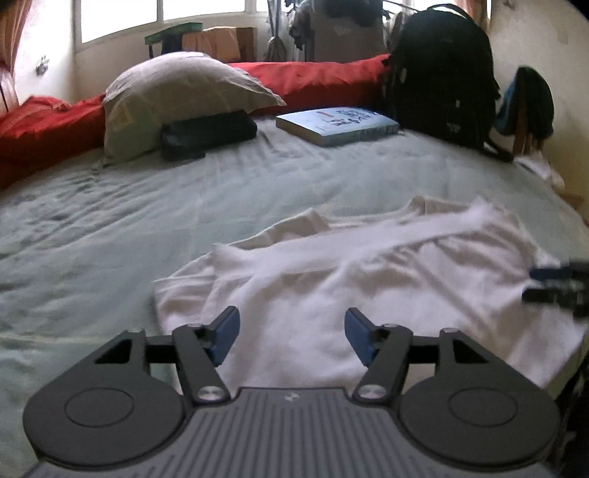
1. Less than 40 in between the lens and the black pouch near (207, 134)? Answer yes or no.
Yes.
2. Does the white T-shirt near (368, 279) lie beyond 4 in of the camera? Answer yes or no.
Yes.
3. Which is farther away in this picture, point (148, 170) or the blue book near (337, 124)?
The blue book near (337, 124).
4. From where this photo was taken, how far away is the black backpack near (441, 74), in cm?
56.0 cm.
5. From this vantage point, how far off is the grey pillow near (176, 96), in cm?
51.7 cm.
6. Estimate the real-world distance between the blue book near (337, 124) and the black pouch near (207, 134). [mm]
282 mm.
